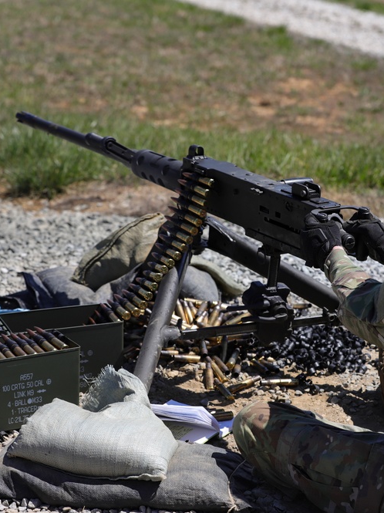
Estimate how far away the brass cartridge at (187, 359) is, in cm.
548.4
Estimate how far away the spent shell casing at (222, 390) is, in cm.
512.1
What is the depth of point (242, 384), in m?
5.234
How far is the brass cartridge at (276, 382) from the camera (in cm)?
532.4
